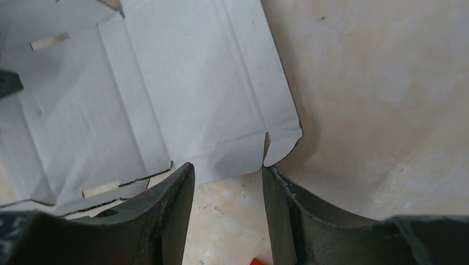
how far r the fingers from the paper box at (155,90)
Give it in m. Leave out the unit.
0.080

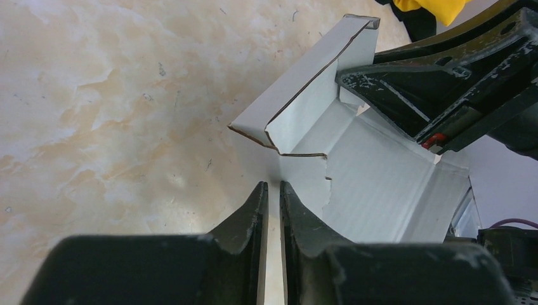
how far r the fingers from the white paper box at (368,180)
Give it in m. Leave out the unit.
0.101

